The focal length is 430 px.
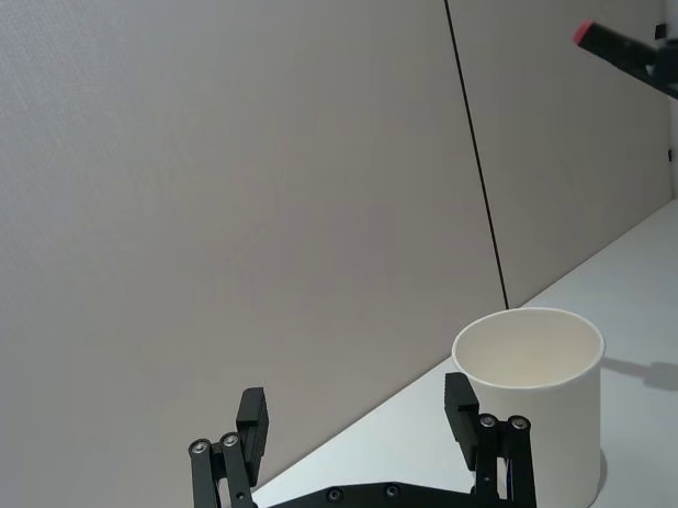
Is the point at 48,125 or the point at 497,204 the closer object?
the point at 48,125

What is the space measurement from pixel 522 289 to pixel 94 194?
0.458 metres

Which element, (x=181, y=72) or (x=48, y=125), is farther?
(x=181, y=72)

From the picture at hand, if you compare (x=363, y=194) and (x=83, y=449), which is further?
(x=363, y=194)

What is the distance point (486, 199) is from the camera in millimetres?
475

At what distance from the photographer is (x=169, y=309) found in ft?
1.050

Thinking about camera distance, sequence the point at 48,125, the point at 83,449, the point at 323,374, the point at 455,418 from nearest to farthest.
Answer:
the point at 455,418 < the point at 48,125 < the point at 83,449 < the point at 323,374

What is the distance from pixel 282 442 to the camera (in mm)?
379

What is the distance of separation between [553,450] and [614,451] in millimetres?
94

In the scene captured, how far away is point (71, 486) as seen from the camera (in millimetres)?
300

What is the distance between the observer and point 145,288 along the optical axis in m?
0.310

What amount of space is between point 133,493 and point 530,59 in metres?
0.567

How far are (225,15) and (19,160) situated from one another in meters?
0.172

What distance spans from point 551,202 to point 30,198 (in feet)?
1.727

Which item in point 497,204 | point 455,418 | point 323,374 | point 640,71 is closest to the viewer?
point 455,418

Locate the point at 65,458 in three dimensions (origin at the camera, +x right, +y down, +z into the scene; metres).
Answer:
(-0.188, 0.141, 0.295)

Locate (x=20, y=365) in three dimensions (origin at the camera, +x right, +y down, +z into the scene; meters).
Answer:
(-0.206, 0.072, 0.276)

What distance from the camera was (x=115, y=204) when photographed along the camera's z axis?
294 millimetres

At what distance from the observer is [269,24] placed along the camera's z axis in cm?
33.3

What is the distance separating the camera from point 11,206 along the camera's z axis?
26.5 cm

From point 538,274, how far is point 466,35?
0.290 metres

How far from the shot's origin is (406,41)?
398 mm

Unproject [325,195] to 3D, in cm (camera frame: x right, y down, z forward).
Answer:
(-1.2, -5.0, 37.5)
